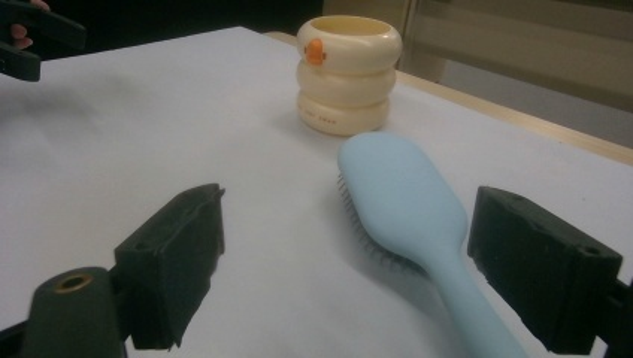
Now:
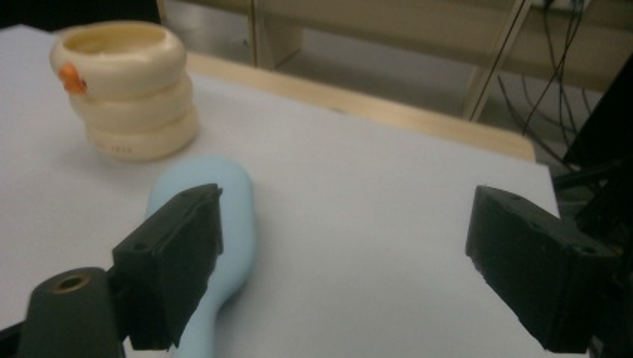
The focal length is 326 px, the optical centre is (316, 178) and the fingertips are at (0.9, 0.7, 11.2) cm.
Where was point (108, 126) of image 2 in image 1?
[321, 97]
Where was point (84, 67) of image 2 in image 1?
[326, 43]
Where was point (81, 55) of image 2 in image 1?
[325, 33]
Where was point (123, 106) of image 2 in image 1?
[342, 81]
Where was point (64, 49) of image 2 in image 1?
[313, 28]
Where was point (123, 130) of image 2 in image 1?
[332, 103]
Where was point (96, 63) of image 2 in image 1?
[334, 40]
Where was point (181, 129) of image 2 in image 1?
[375, 114]
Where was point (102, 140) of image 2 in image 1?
[311, 110]
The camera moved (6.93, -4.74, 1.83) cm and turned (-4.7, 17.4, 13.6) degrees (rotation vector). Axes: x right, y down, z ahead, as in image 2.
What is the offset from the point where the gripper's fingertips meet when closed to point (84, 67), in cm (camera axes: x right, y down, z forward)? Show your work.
Match in image 1: (326, 43)
Lens distortion: small
With the camera's turn undone = (326, 43) rotated by (4.7, -17.4, -13.6) degrees = (185, 16)
Parallax in x = 185 - 84 = 101 px
Pixels from centre = 185 - 316 = -131 px
Depth = (focal length * move right - pixels from centre * move ahead) / parallax = (326 * 6.93 - (-131) * 1.83) / 101 = (2259.18 - (-239.73)) / 101 = 2498.91 / 101 = 24.7 cm
Right of the camera: about -17.7 cm
Down from the camera: about -8.6 cm
From the fingertips = (right, down, depth) - fingertips = (-17.7, -8.6, 24.7) - (0.9, 0.7, 11.2) = (-18.6, -9.3, 13.5) cm
Would the fingertips close on that exact spot? no
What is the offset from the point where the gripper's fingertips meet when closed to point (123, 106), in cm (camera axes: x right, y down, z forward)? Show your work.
Match in image 1: (342, 81)
Lens distortion: small
With the camera's turn undone = (342, 81) rotated by (4.7, -17.4, -13.6) degrees = (213, 56)
Parallax in x = 213 - 123 = 90 px
Pixels from centre = 213 - 316 = -103 px
Depth = (focal length * move right - pixels from centre * move ahead) / parallax = (326 * 6.93 - (-103) * 1.83) / 90 = (2259.18 - (-188.49)) / 90 = 2447.67 / 90 = 27.2 cm
Right of the camera: about -16.3 cm
Down from the camera: about -6.1 cm
From the fingertips = (right, down, depth) - fingertips = (-16.3, -6.1, 27.2) - (0.9, 0.7, 11.2) = (-17.2, -6.8, 16.0) cm
Would the fingertips close on that exact spot? no
